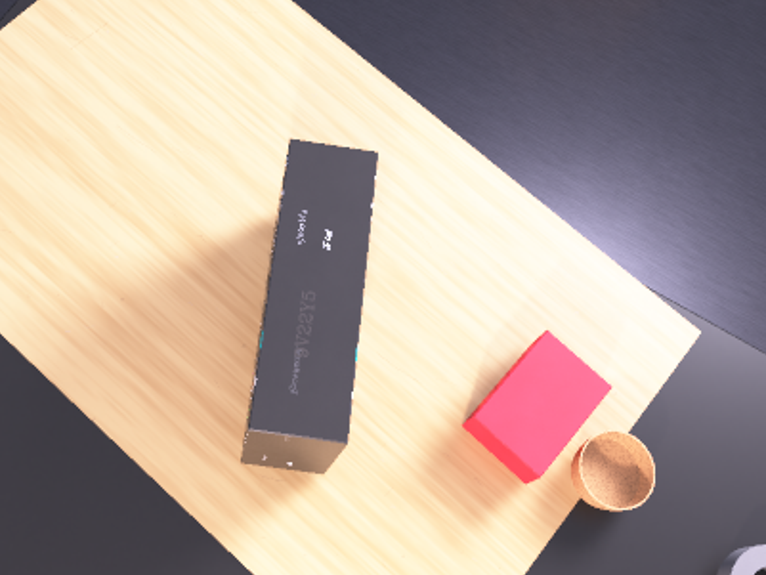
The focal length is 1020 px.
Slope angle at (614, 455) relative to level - 1 degree
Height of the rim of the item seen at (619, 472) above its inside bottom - 1.8 centimeters
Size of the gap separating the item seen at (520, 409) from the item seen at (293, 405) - 8.4 centimeters
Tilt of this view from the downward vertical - 20 degrees
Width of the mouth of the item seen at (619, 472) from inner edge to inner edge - 4.6 centimeters
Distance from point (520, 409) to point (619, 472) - 8.1 centimeters
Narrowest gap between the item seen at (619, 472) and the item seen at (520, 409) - 0.9 centimeters
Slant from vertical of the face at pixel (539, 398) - 90 degrees
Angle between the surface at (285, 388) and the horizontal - 0 degrees
